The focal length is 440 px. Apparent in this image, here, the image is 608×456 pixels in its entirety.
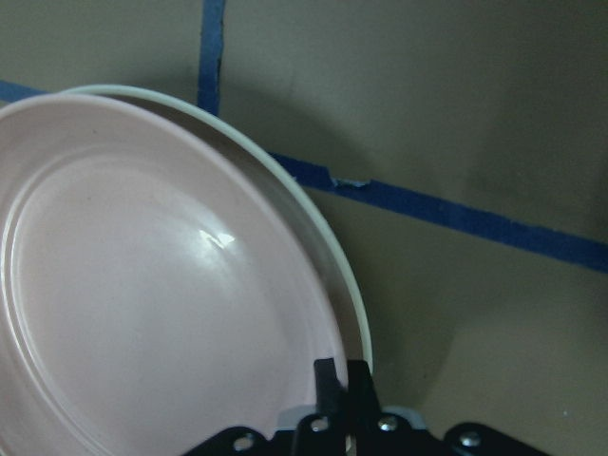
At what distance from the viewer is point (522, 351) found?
0.549 ft

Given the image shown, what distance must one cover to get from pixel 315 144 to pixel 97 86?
9.7 centimetres

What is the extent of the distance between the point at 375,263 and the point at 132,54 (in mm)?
131

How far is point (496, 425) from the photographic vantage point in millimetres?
183

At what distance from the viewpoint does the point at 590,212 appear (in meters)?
0.142

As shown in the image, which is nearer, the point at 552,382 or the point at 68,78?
the point at 552,382

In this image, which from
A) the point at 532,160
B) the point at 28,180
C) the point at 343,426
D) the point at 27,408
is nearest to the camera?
the point at 343,426

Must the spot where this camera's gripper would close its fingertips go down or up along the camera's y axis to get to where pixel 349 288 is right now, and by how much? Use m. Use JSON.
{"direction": "up", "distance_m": 0.034}

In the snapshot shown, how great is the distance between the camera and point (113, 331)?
0.712 feet

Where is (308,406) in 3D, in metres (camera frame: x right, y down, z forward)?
(0.001, 0.071, 0.176)

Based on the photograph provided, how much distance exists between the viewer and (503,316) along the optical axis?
165mm

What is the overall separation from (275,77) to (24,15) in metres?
0.124

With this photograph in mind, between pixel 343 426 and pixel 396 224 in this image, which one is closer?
pixel 343 426

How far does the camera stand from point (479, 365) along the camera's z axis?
0.576ft

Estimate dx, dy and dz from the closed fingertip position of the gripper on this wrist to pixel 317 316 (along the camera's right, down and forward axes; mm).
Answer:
(-8, -26, 1)

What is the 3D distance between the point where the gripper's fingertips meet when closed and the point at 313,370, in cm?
1.7

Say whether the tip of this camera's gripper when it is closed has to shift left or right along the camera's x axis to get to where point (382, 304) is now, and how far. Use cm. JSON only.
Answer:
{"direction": "right", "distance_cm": 1.9}

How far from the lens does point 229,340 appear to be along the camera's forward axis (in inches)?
7.60

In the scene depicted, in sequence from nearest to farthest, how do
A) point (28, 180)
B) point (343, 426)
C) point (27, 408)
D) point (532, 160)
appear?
point (343, 426)
point (532, 160)
point (28, 180)
point (27, 408)

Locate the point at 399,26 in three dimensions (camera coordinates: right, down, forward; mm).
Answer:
(30, -66, 143)

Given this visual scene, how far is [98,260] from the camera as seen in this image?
0.201 meters

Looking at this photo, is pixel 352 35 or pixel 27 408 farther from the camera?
pixel 27 408

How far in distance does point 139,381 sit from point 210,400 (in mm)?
43

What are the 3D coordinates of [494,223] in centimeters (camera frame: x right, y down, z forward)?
(6.6, -0.2, 15.4)

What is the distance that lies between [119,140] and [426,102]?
0.111 m

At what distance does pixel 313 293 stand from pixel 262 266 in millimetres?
24

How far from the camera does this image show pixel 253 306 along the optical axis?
0.179m
